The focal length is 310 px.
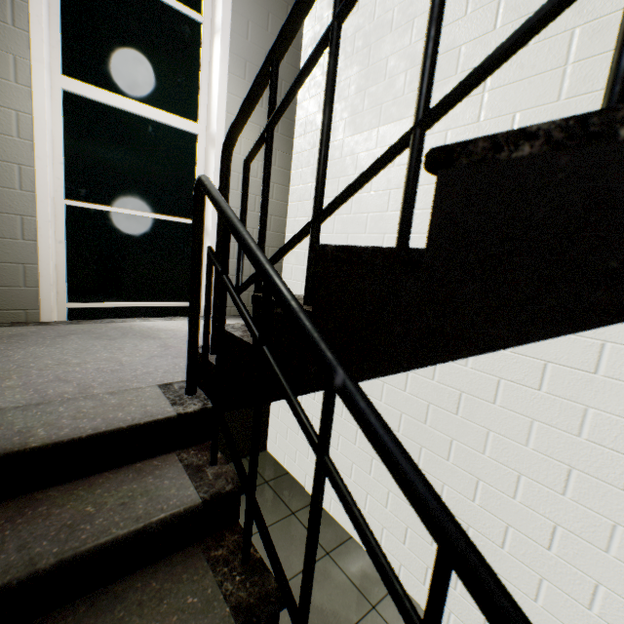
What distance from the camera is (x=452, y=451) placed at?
2080 millimetres

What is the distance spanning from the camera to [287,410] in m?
3.58

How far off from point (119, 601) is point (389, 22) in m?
3.57

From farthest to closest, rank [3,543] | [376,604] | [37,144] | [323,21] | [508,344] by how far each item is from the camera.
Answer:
[323,21] → [376,604] → [37,144] → [3,543] → [508,344]

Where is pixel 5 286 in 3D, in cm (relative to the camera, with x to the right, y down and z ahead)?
(-214, -18, 218)

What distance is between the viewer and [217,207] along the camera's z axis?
3.60 ft

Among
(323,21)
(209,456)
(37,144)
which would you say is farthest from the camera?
(323,21)

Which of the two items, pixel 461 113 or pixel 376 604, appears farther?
pixel 376 604

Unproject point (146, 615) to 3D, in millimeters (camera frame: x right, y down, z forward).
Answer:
(-455, 837, 860)

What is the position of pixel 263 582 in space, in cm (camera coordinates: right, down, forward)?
(-15, 85, 98)

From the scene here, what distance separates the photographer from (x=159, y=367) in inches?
67.1

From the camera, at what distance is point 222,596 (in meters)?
0.93

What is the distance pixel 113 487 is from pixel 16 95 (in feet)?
8.44

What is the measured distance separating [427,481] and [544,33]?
2.32 metres

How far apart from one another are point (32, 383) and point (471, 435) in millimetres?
2370

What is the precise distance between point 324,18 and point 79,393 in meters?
3.69

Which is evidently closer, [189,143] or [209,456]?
[209,456]

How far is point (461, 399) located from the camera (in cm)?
203

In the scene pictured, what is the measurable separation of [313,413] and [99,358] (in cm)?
206

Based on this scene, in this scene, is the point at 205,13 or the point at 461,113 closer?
the point at 461,113

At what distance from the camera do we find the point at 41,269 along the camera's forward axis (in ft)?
7.43

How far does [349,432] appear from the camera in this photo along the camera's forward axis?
111 inches

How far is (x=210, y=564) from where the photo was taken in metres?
1.02
